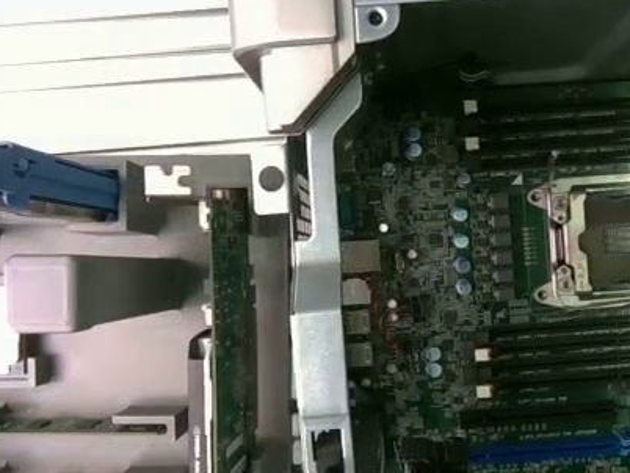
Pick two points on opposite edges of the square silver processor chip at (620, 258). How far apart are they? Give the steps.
Real size ~ 7.5 cm
Endpoints: (615, 174), (623, 305)
Size in the image = sqrt((623 - 615)**2 + (305 - 174)**2) = 131 px
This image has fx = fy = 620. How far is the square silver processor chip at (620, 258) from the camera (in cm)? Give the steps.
Depth = focal length * real size / size in the image = 620 * 7.5 / 131 = 35.5 cm
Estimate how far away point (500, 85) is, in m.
0.349
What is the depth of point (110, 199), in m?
0.321
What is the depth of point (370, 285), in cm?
33.6
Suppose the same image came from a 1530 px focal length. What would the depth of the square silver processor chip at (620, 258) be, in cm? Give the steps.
Depth = focal length * real size / size in the image = 1530 * 7.5 / 131 = 87.6 cm
